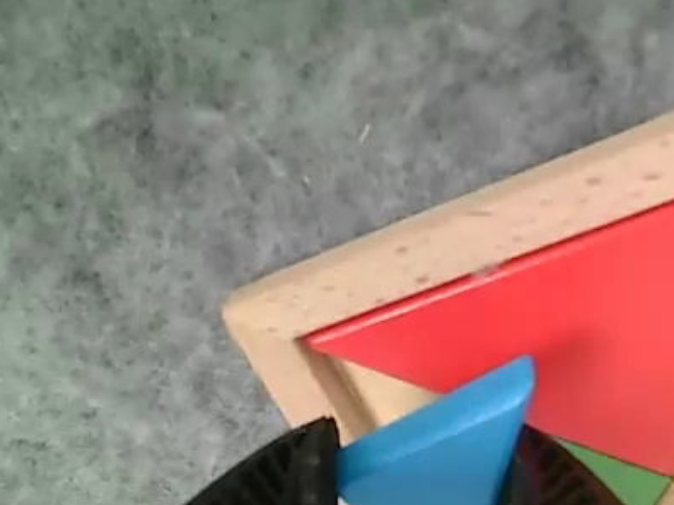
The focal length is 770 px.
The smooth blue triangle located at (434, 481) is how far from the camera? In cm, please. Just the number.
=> 11
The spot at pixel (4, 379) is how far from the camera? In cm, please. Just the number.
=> 16
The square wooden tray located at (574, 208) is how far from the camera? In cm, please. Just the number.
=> 11
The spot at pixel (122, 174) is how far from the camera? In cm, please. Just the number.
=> 14
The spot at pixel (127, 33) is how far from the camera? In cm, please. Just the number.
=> 12
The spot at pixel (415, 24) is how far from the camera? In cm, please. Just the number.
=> 11
